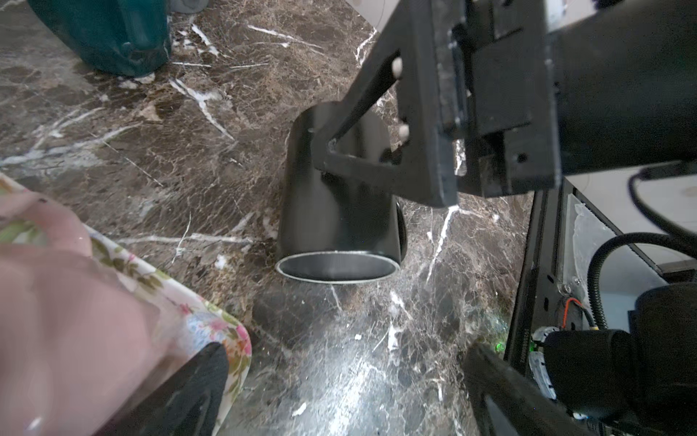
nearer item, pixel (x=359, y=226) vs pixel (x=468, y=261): Pixel (x=359, y=226)
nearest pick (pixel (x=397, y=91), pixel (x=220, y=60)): Pixel (x=397, y=91)
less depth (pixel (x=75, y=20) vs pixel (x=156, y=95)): Pixel (x=75, y=20)
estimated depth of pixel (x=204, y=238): 17.2 centimetres
